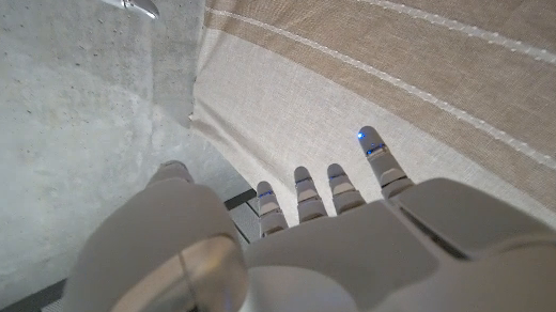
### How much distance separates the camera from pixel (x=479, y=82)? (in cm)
40.2 centimetres

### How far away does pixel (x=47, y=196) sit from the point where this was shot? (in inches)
32.3 inches

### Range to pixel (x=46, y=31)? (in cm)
60.9 centimetres

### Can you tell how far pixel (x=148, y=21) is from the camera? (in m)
0.776 metres

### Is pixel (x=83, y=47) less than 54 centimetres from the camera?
no

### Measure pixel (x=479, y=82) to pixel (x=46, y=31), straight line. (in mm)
986 millimetres

